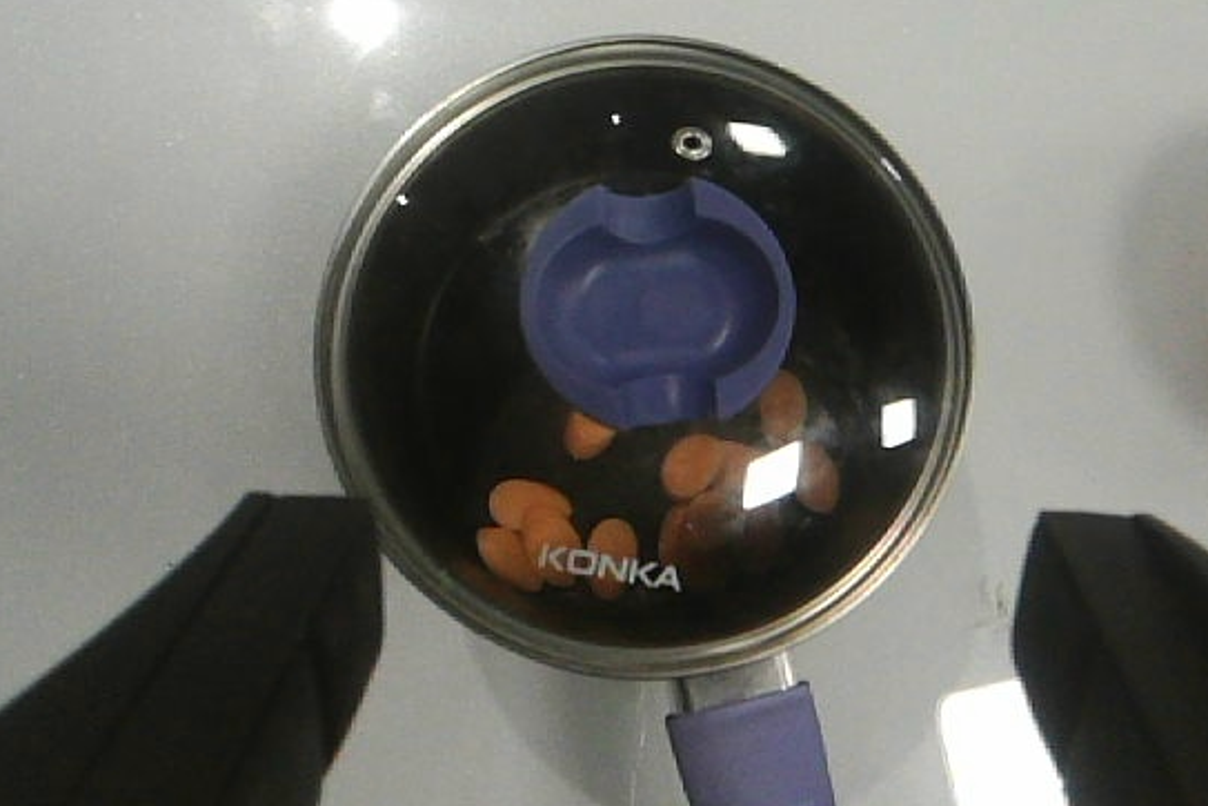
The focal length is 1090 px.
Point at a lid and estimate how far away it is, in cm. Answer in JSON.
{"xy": [648, 339], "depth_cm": 24.5}
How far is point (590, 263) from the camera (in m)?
0.245
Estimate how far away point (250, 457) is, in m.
0.361
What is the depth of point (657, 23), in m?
0.398
